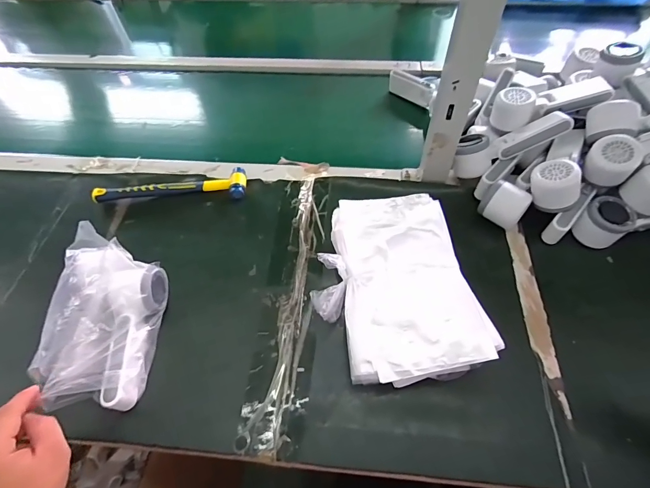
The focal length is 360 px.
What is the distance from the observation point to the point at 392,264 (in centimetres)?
44.2

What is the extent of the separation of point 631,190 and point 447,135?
0.26 metres

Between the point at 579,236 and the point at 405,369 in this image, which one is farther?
the point at 579,236

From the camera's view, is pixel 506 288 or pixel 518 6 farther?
pixel 518 6

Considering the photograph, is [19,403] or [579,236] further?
[579,236]

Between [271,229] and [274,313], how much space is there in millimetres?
138

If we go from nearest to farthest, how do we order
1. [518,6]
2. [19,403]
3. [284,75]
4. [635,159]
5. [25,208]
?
[19,403] → [635,159] → [25,208] → [284,75] → [518,6]

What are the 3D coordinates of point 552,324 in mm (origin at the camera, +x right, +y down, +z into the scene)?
(290, 103, 459)

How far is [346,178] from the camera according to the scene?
0.58m

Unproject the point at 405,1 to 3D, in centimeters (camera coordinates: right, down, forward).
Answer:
(22.3, -66.6, 99.1)

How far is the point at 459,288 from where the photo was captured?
1.446ft

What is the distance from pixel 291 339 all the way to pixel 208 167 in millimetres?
348

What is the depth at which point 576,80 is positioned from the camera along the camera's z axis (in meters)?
0.60

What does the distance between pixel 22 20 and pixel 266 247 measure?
178.3cm

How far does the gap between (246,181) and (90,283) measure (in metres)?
0.27

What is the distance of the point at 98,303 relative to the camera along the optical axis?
17.11 inches

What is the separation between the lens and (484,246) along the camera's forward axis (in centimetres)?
52.8

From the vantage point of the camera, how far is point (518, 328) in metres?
0.46

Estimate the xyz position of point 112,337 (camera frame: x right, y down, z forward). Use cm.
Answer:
(-25.0, 11.0, 42.2)

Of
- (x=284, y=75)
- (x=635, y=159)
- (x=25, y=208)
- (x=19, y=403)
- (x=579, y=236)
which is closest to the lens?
(x=19, y=403)

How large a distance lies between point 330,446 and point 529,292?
0.33 metres

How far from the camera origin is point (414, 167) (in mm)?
609

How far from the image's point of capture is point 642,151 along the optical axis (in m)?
0.47
